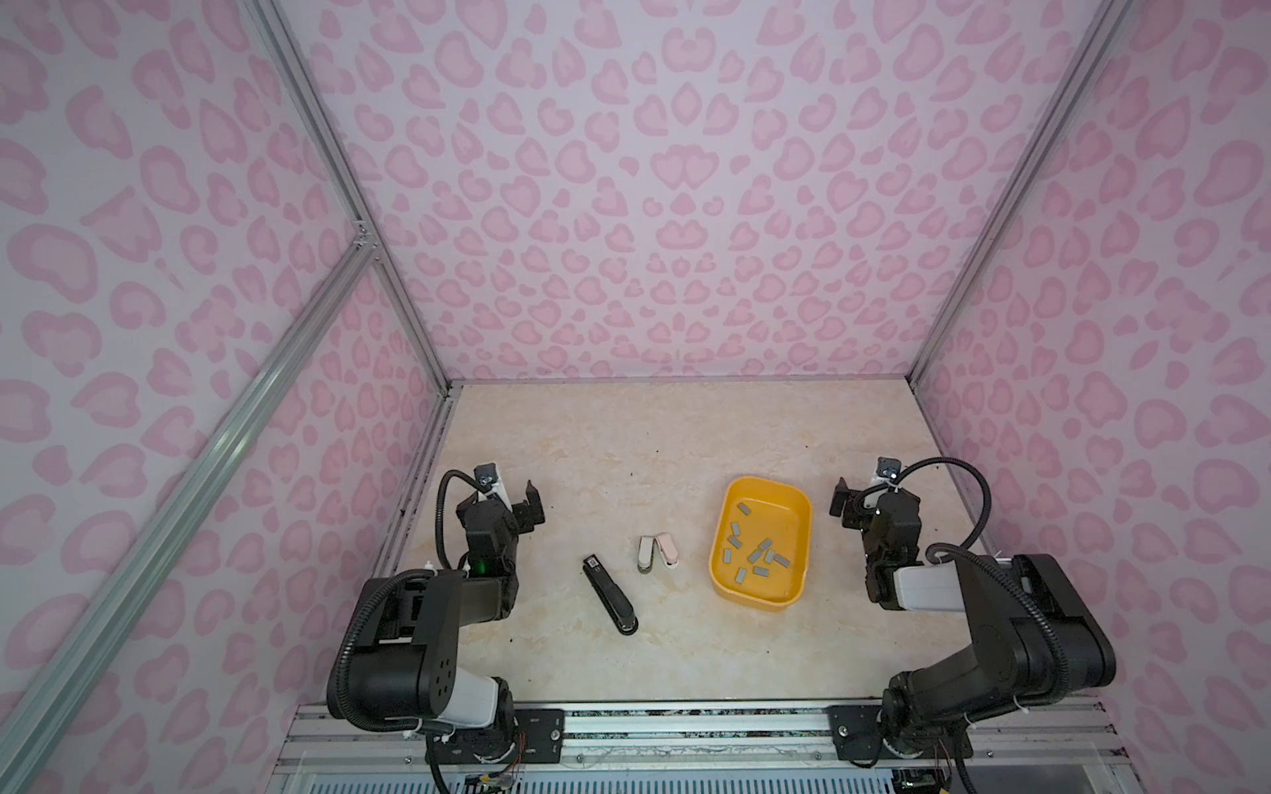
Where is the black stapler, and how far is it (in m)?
(617, 603), 0.848 m
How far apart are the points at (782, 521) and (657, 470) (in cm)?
27.9
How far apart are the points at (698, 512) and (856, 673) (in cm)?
38.5
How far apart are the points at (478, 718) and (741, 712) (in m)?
0.40
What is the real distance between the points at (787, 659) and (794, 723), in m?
0.09
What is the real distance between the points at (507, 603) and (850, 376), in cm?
97.3
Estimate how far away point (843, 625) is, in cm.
85.8
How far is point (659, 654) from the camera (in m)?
0.83
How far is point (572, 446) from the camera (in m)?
1.11
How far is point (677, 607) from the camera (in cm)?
88.2
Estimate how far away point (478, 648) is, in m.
0.84
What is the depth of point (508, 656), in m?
0.83
